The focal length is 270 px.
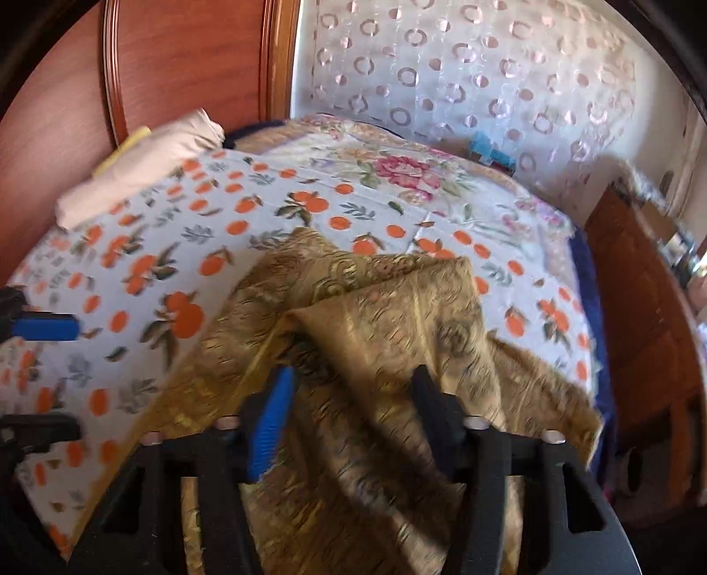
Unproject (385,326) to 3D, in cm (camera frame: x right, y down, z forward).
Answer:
(1.5, 1.1, 11.9)

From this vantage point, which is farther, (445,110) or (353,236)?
(445,110)

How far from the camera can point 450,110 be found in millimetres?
1339

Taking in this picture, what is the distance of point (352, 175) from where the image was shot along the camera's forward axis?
31.36 inches

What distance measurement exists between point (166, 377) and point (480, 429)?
0.16 metres

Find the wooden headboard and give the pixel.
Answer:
[176,66]

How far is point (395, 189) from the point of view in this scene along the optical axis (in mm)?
782

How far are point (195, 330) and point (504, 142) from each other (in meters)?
1.88

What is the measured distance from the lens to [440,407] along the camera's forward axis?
0.08 meters

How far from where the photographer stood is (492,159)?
1331 mm

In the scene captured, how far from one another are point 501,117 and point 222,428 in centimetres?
190.3

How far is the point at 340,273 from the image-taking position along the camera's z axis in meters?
0.14

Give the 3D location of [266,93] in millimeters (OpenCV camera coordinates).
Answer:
(-378, -912, 902)

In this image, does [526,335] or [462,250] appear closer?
[526,335]

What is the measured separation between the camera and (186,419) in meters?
0.10

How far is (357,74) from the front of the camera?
1.38m

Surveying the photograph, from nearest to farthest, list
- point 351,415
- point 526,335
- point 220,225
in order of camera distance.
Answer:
1. point 351,415
2. point 526,335
3. point 220,225

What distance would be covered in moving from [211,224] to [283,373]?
0.18m
